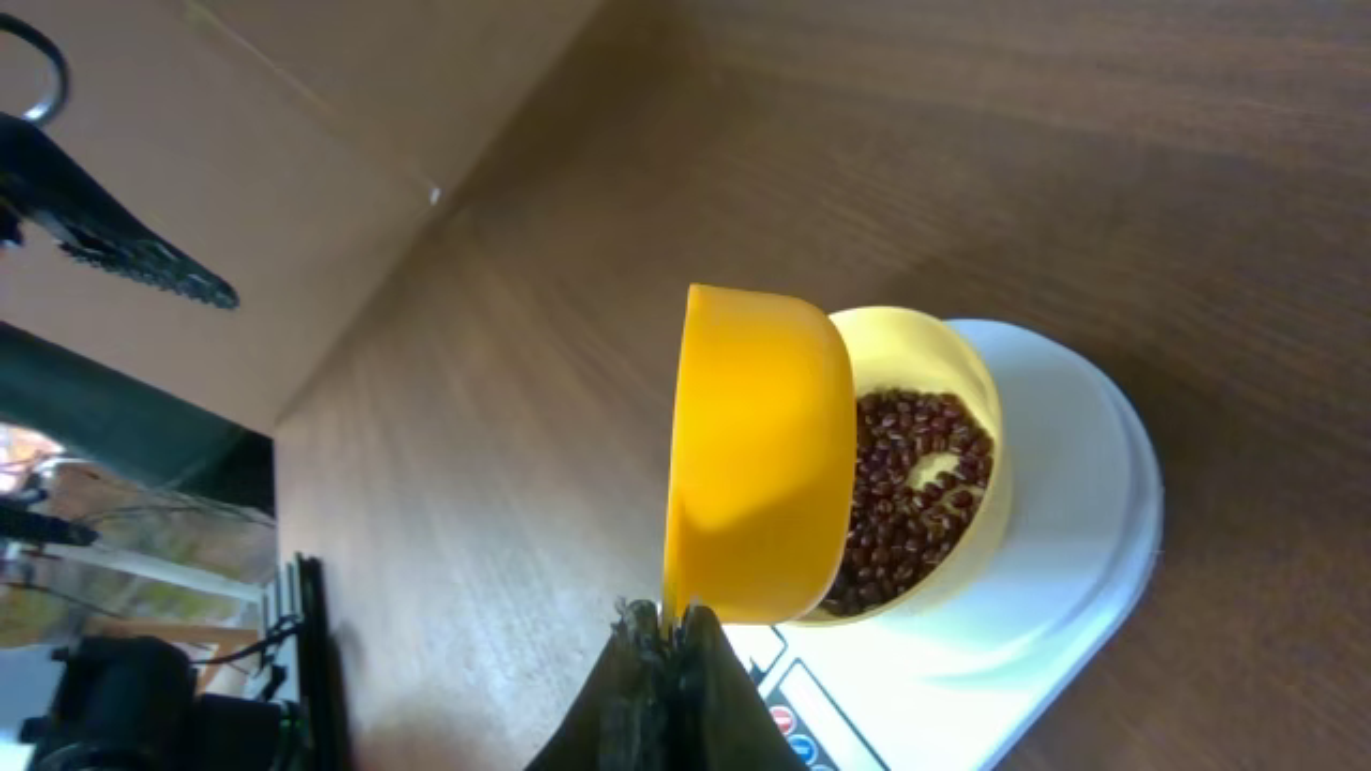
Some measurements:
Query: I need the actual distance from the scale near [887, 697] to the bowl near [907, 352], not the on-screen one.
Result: 12.7 centimetres
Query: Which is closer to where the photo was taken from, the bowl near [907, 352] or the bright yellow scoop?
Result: the bright yellow scoop
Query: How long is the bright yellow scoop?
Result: 5.7 centimetres
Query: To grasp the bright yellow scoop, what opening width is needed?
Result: 3.0 centimetres
